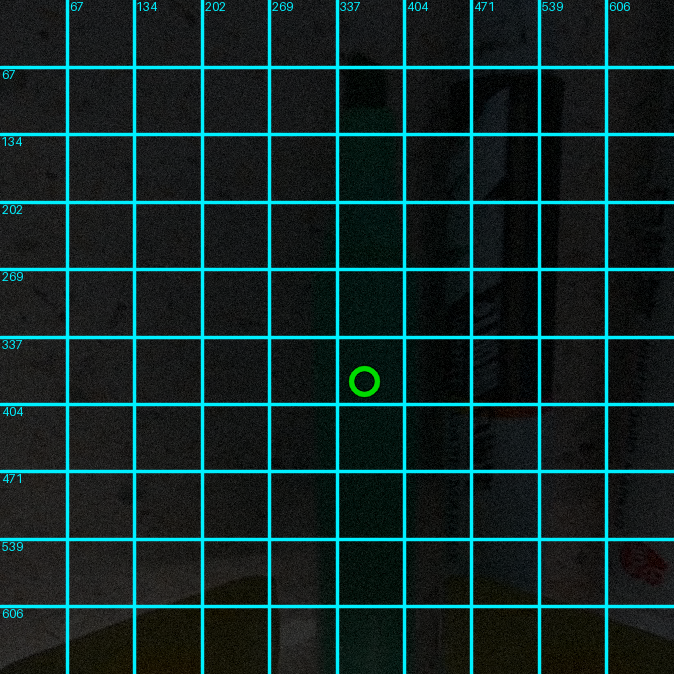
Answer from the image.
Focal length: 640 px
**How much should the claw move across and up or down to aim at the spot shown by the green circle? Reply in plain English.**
Before approaching the spot shown by the green circle, the arm must first move 0.0 cm to the right and 3.2 cm up.

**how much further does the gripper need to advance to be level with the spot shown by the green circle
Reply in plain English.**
Looking down the gripper's axis, the fingertips are behind the spot shown by the green circle by 0.9 cm.

